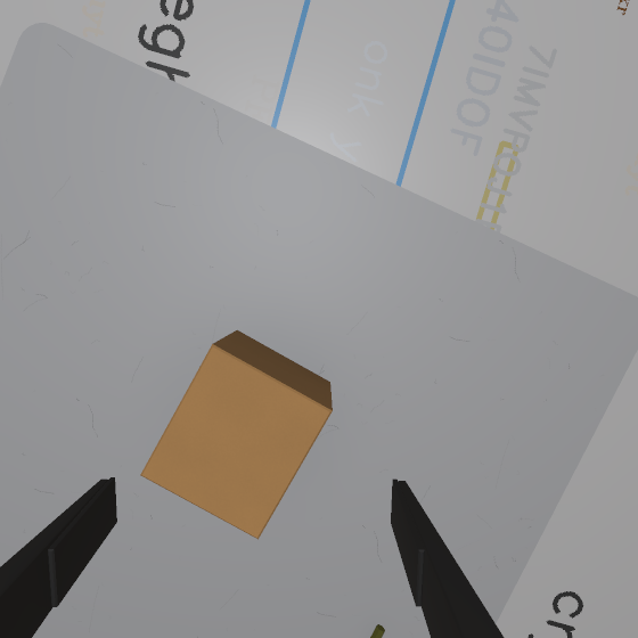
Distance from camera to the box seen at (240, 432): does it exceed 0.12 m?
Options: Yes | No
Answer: Yes
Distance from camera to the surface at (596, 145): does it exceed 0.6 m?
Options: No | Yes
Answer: No
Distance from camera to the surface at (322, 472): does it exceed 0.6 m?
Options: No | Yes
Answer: No
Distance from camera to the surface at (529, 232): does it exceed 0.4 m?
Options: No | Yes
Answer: No
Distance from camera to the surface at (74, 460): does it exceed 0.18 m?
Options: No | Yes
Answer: Yes
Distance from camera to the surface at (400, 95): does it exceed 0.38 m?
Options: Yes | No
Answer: No
